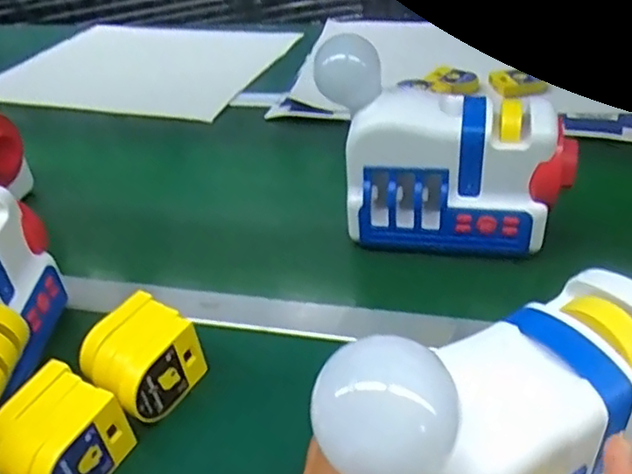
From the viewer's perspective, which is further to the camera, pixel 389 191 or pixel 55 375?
pixel 389 191

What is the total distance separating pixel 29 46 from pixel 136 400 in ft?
3.82

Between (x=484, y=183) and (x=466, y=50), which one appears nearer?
(x=484, y=183)

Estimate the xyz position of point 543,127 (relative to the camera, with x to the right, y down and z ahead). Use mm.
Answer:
(191, -93, 517)

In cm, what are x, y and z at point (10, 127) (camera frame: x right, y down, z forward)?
(-34.4, -12.4, 69.2)

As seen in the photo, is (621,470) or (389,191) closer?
(621,470)

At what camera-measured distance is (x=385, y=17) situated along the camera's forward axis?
4.286ft

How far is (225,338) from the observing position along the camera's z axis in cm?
51.3

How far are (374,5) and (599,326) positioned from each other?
112.7 cm

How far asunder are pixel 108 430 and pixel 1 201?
0.699 feet

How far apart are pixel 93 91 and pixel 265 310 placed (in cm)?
83.1

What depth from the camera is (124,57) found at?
123.4cm

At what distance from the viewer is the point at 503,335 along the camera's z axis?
0.33 metres

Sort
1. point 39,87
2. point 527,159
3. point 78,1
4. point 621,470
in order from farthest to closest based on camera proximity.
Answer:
point 78,1 > point 39,87 > point 527,159 > point 621,470

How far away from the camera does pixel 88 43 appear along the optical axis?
119.3 cm

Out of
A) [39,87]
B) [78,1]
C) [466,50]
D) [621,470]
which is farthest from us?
[78,1]

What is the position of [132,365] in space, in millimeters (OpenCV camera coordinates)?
(-134, 94, 447)

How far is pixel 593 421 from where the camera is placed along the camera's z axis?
28.4 centimetres

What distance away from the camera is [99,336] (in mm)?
468

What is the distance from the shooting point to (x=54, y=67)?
1.16 meters

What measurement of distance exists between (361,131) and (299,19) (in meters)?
0.87

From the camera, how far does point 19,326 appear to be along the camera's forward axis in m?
0.48
